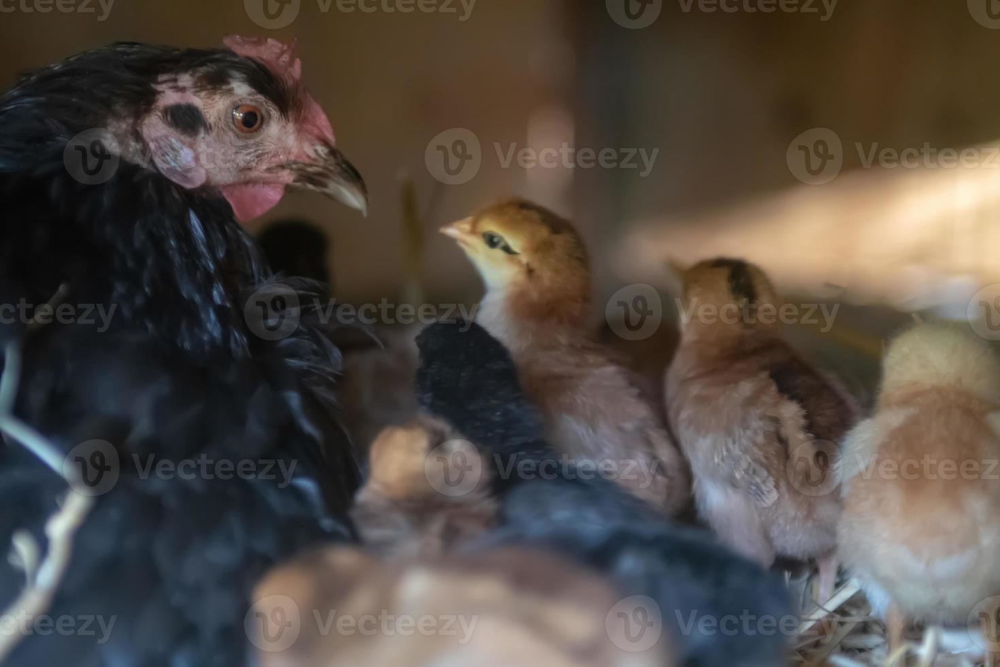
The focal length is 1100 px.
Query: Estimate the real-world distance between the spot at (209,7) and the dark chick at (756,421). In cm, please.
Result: 23.9 centimetres.
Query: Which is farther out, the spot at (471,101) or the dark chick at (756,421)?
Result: The spot at (471,101).
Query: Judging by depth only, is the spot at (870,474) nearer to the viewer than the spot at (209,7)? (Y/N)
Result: Y.
